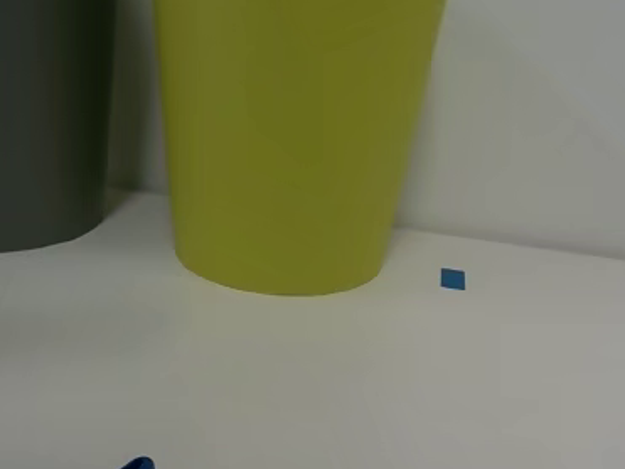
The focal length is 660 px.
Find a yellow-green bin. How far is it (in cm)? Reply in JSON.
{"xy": [293, 83], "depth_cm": 37.9}
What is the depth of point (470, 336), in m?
0.431
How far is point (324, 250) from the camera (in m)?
0.437
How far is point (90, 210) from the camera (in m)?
0.489
